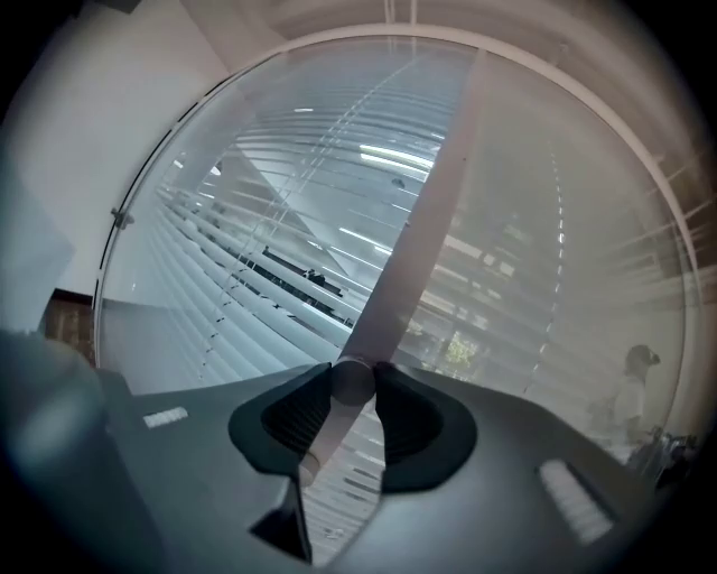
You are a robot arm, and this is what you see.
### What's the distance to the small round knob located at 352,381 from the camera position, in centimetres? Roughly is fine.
10

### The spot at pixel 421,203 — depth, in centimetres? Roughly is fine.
11

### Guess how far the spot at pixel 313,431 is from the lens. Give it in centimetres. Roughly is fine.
7

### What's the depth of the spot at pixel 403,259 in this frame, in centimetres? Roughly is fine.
11

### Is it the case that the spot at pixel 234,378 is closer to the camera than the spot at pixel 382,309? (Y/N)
N

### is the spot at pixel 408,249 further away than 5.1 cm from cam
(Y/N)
Y

